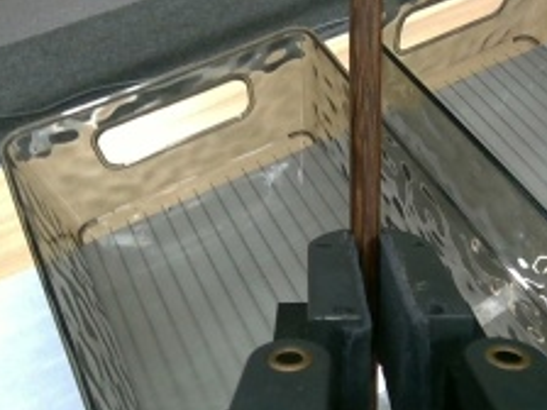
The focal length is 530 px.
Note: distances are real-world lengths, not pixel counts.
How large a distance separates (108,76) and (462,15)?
1.219 m

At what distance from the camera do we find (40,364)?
261mm

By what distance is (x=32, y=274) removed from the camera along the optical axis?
290 millimetres

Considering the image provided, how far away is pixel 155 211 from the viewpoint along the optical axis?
30.4 centimetres

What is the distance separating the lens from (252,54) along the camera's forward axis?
0.878 ft

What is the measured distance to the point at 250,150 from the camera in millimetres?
317

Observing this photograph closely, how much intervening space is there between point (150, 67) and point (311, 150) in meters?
1.186

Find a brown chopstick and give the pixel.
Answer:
(362, 91)

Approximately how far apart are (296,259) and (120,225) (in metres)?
0.100

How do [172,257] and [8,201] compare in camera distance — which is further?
[8,201]

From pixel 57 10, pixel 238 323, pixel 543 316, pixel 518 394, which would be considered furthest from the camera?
pixel 57 10

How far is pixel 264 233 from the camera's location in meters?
0.289

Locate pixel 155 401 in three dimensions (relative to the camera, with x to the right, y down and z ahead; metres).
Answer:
(-0.054, 0.091, 0.243)

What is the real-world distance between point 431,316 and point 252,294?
20.5 cm

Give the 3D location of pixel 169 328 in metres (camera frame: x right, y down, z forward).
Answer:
(-0.051, 0.061, 0.262)

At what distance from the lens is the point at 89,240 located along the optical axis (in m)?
0.297

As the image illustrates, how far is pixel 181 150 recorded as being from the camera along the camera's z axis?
295 mm

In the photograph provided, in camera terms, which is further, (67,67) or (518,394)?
(67,67)
